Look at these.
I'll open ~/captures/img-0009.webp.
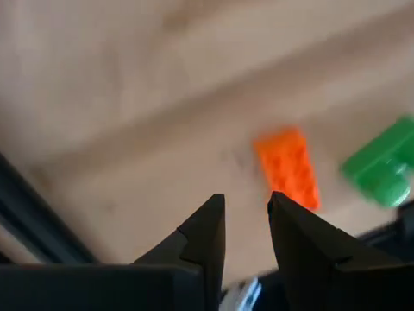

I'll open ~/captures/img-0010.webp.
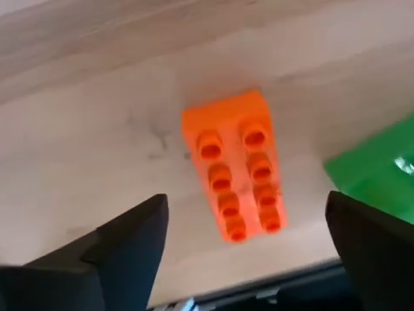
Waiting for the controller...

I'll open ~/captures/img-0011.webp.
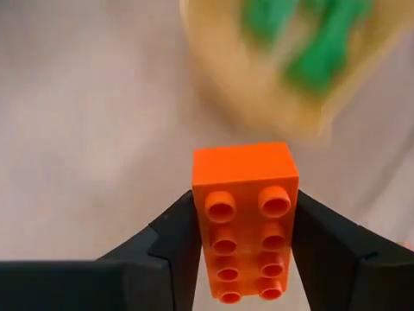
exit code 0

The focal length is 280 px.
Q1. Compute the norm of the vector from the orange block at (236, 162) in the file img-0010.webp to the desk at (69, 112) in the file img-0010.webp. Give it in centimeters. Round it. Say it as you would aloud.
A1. Eight centimetres.

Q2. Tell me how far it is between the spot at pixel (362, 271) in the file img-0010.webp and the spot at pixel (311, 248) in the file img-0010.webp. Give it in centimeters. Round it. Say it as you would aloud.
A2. Fifteen centimetres.

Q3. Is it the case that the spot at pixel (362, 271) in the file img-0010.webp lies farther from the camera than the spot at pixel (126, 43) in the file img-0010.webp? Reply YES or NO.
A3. NO.

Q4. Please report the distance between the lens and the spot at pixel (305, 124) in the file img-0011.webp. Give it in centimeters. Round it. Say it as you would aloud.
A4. Twenty-four centimetres.

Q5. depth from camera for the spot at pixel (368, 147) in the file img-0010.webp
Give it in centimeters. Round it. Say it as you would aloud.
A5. Fifteen centimetres.

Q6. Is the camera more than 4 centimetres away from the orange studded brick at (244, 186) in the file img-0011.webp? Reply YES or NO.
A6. YES.

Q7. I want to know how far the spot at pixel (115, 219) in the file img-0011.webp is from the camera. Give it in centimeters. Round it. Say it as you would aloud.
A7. Twenty-four centimetres.

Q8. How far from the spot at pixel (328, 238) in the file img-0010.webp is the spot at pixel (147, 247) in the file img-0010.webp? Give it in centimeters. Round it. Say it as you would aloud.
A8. Seventeen centimetres.

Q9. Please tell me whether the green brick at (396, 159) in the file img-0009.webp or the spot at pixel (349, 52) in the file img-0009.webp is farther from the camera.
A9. The green brick at (396, 159) in the file img-0009.webp.

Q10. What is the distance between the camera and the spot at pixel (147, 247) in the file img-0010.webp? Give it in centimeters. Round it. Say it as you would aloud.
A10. Nine centimetres.

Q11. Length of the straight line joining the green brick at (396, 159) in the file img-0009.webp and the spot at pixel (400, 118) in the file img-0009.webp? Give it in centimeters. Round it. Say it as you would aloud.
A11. Four centimetres.

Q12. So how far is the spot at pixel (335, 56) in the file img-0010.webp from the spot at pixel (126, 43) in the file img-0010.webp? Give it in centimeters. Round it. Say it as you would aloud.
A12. Nine centimetres.

